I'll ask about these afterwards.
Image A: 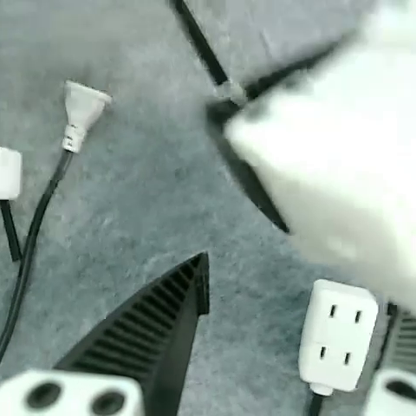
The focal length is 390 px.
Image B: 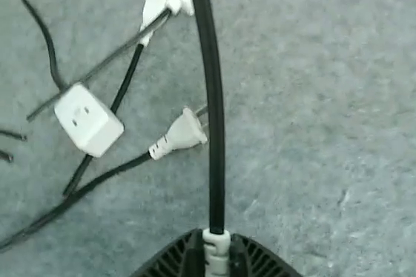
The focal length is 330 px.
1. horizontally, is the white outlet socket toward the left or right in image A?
Right
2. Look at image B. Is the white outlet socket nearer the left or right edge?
Left
